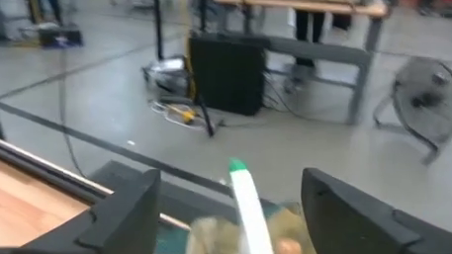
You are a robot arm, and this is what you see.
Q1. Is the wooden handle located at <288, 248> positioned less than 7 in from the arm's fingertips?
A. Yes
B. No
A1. A. Yes

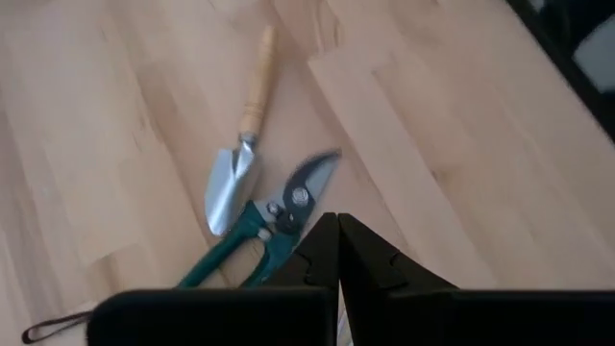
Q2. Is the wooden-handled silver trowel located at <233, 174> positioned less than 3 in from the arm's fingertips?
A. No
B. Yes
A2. A. No

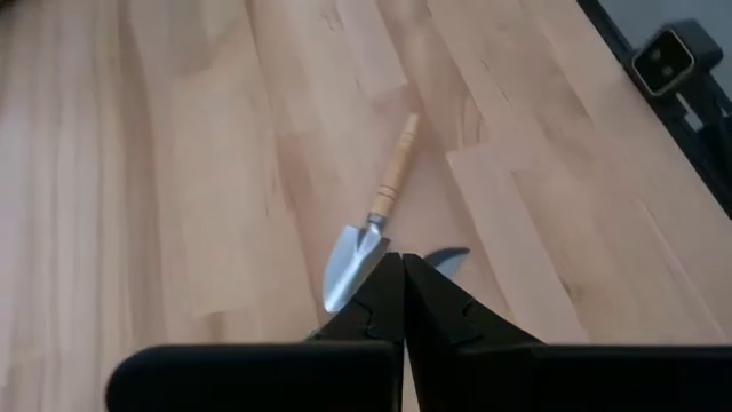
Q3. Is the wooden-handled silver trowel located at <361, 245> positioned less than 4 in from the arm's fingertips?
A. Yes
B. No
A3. B. No

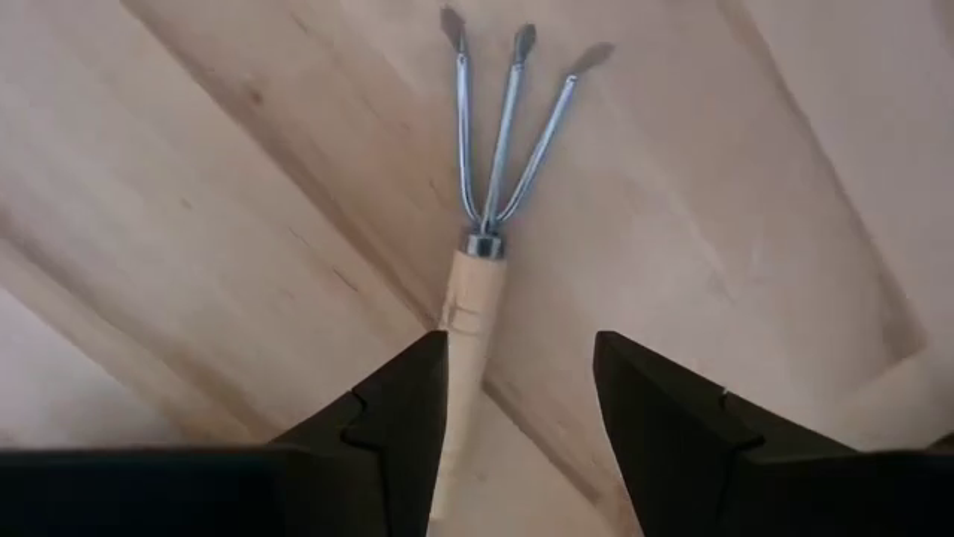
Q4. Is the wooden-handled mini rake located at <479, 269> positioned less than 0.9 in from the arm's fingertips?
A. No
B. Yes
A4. A. No

